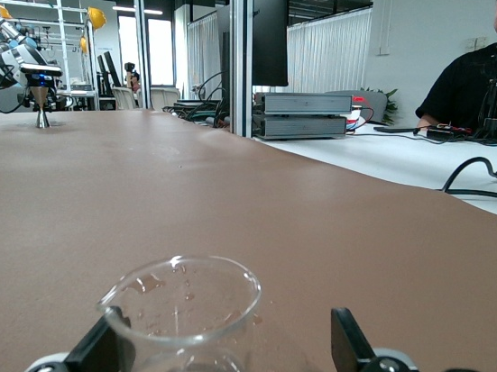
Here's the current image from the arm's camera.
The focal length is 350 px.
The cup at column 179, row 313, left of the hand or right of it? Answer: Left.
